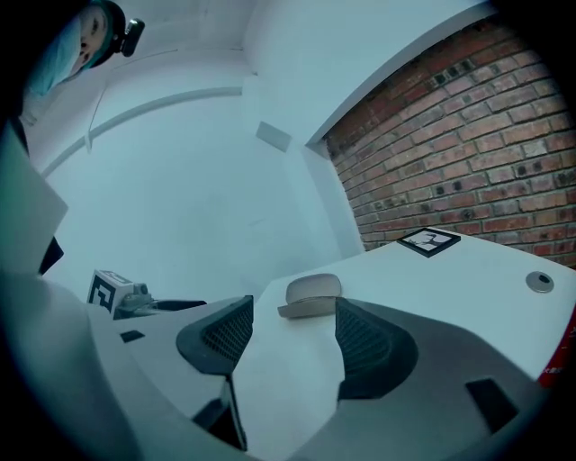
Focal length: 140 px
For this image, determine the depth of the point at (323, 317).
294 mm from the camera.
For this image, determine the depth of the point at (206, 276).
604 mm from the camera.
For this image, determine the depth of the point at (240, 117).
771 mm from the camera.
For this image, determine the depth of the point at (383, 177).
580 mm from the camera.
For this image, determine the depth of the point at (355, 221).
831 mm from the camera.
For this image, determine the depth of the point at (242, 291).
664 mm from the camera.
